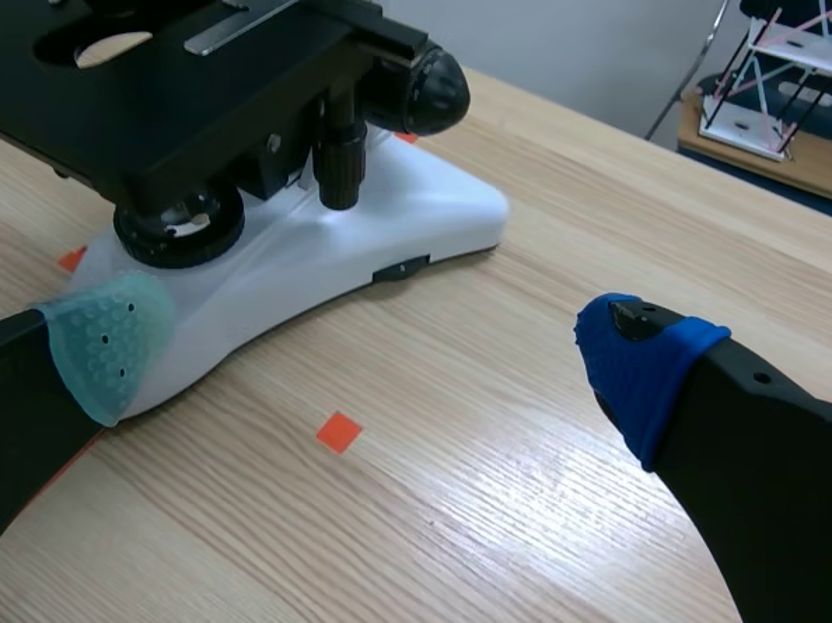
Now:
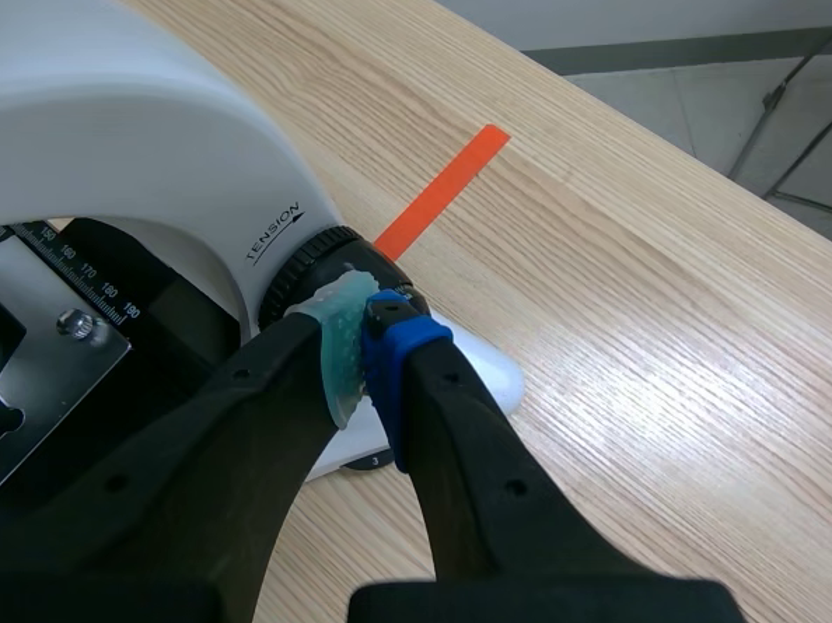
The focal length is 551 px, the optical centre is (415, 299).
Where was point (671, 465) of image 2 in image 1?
[623, 279]
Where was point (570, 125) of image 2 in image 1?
[497, 97]
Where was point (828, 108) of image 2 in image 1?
hidden
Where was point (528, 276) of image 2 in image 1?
[489, 176]
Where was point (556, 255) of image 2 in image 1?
[506, 164]
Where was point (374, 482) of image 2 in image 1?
[398, 303]
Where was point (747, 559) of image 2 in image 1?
hidden
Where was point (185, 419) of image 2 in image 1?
on the gripper
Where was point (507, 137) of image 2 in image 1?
hidden
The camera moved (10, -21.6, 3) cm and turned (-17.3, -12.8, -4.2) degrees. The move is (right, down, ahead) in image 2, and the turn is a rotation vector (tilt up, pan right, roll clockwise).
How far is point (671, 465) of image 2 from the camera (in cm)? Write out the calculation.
Same point in image 1: (623, 279)
Lens distortion: small
Without the rotation = (623, 279) rotated by (17.3, 12.8, 4.2) degrees = (806, 115)
Disparity in y = 115 − 465 = -350 px
Pixels from centre = 115 − 299 = -184 px
Depth = (focal length × move down − pixels from centre × move ahead) / disparity = (551 × (-21.6) − (-184) × 3) / (-350) = (-11901.6 − (-552)) / (-350) = -11349.6 / (-350) = 32.4 cm
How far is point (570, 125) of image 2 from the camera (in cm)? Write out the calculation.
Same point in image 1: (497, 97)
Lens distortion: small
Without the rotation = (497, 97) rotated by (17.3, 12.8, 4.2) degrees = (686, -134)
Disparity in y = -134 − 125 = -259 px
Pixels from centre = -134 − 299 = -433 px
Depth = (focal length × move down − pixels from centre × move ahead) / disparity = (551 × (-21.6) − (-433) × 3) / (-259) = (-11901.6 − (-1299)) / (-259) = -10602.6 / (-259) = 40.9 cm
